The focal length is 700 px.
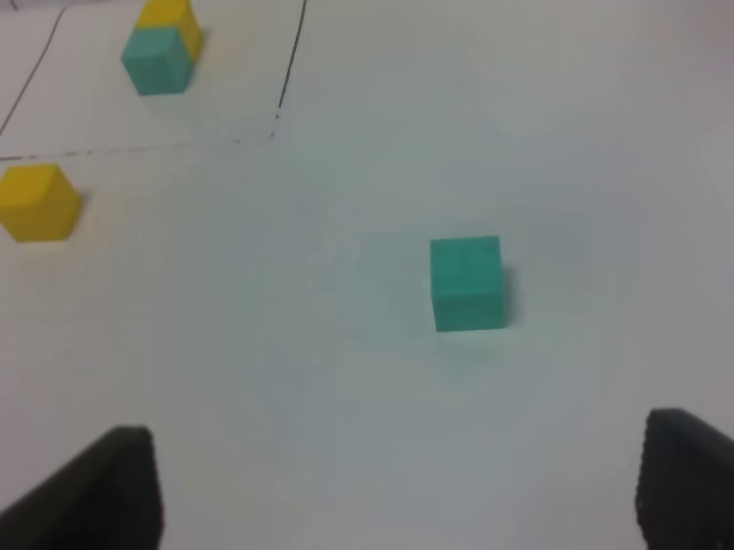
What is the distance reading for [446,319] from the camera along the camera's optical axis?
406mm

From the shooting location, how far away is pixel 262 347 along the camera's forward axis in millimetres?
428

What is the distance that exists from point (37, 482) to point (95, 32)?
0.47m

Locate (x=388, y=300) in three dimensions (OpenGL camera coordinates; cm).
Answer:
(1.2, -1.6, -43.8)

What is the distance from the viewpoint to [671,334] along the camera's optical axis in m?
0.40

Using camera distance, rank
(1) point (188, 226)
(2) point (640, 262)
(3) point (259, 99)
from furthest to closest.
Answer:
(3) point (259, 99) > (1) point (188, 226) > (2) point (640, 262)

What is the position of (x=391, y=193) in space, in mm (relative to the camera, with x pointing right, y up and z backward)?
(16, 59, -497)

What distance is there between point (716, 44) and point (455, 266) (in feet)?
1.06

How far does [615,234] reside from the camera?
447mm

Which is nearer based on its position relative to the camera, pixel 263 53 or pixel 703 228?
pixel 703 228

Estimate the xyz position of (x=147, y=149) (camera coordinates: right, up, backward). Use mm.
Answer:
(-178, 102, -564)

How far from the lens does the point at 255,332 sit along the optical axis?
436mm

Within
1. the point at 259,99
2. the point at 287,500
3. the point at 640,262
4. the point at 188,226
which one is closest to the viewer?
the point at 287,500

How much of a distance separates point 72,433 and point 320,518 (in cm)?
15.9

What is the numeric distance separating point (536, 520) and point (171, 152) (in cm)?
38.8

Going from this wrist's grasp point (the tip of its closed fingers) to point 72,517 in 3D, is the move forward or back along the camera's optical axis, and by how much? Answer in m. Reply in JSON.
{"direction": "back", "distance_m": 0.031}

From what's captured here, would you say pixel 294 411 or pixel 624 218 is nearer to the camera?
pixel 294 411

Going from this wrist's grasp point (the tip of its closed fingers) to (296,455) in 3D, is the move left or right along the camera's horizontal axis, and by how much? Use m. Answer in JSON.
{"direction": "left", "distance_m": 0.042}

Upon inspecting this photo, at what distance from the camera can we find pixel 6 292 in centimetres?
48.5

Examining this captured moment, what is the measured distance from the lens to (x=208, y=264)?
47.8 centimetres

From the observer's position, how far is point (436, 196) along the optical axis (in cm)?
49.0

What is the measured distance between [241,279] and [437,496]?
7.71 inches

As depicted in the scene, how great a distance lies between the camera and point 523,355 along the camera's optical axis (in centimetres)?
40.1

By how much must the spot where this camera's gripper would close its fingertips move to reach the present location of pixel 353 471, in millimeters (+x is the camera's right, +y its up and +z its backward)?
(-11, -74, -251)

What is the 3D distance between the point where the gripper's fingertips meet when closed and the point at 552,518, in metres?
0.26

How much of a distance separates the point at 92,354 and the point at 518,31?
42.6 centimetres

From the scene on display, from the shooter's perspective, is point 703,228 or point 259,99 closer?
point 703,228
